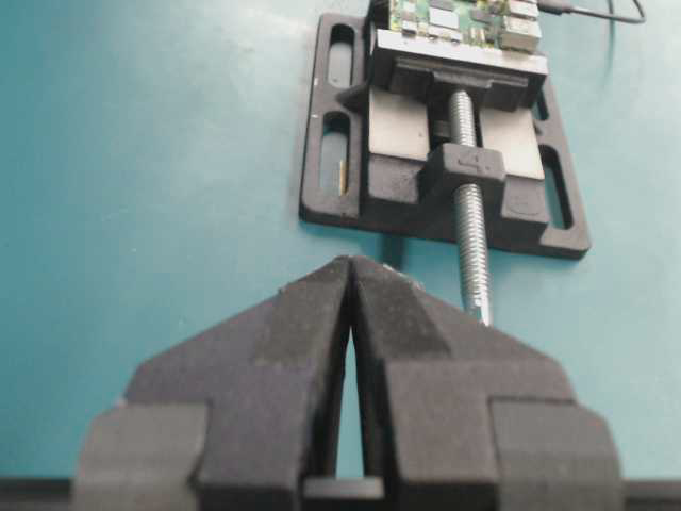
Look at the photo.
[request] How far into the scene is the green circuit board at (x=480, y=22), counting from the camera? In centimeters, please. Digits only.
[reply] 42.1
